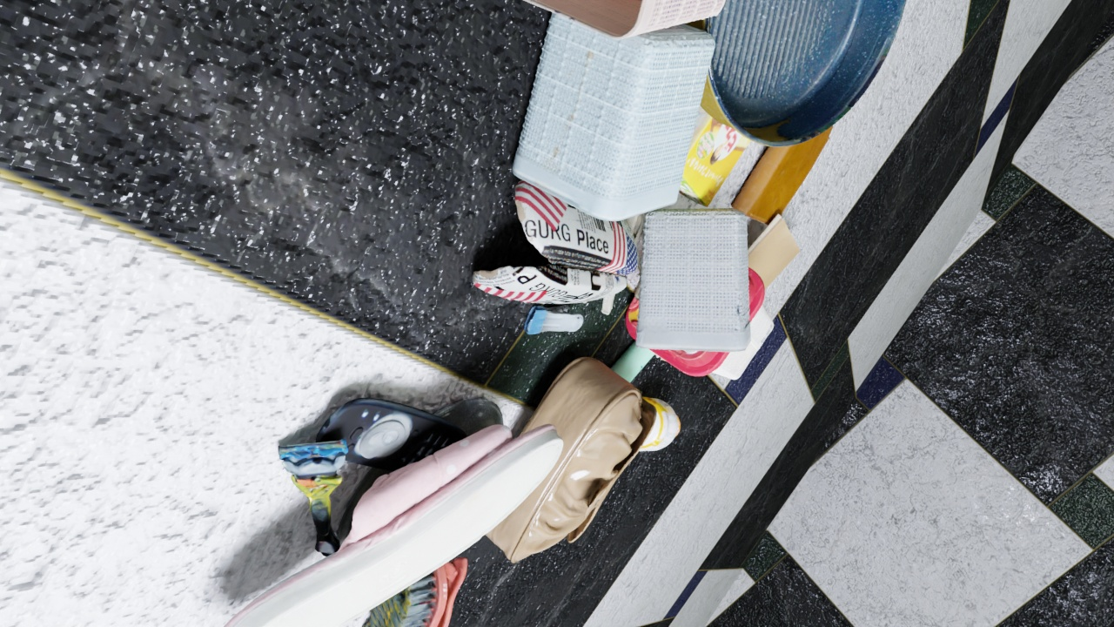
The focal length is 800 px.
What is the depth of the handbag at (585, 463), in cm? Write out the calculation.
Opposite edges: (624, 379), (505, 557)
Actual size ≈ 20.6 cm
Size in the image = √((624 - 505)² + (557 - 379)²) = 214 px
Distance from the camera = focal length × actual size / size in the image = 800 × 20.6 / 214 = 77.0 cm
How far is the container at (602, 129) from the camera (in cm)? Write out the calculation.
Opposite edges: (659, 30), (611, 220)
Actual size ≈ 12.6 cm
Size in the image = √((659 - 611)² + (220 - 30)²) = 196 px
Distance from the camera = focal length × actual size / size in the image = 800 × 12.6 / 196 = 51.4 cm
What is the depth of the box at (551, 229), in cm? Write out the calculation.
Opposite edges: (515, 209), (638, 260)
Actual size ≈ 10.1 cm
Size in the image = √((638 - 515)² + (260 - 209)²) = 133 px
Distance from the camera = focal length × actual size / size in the image = 800 × 10.1 / 133 = 60.8 cm
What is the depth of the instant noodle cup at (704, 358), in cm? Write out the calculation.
Opposite edges: (625, 326), (765, 289)
Actual size ≈ 14.5 cm
Size in the image = √((765 - 625)² + (326 - 289)²) = 145 px
Distance from the camera = focal length × actual size / size in the image = 800 × 14.5 / 145 = 80.0 cm
